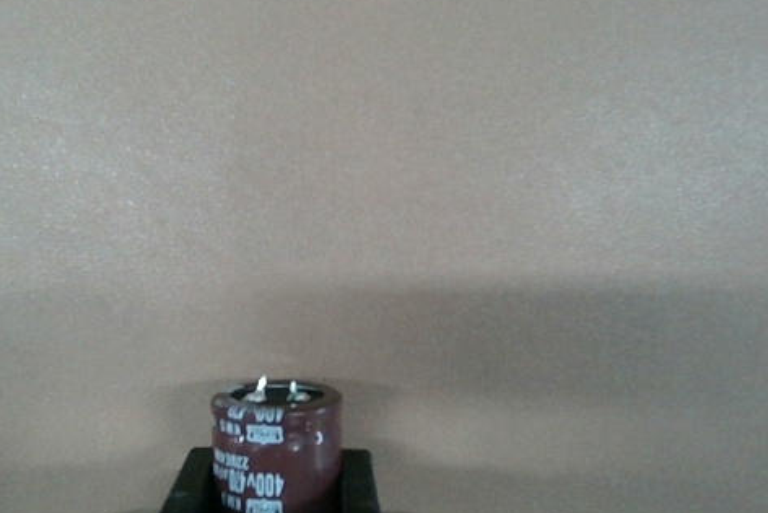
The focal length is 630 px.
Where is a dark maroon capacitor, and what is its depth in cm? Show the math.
Position in the image: (277, 429)
Edge pixels: (218, 497), (339, 497)
Span in pixels = 339 − 218 = 121 px
Actual span ≈ 2.6 cm
Depth = focal length × actual span / span in pixels = 630 × 2.6 / 121 = 13.5 cm
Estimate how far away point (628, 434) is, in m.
0.17
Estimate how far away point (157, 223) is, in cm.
17.1
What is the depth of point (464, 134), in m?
0.17
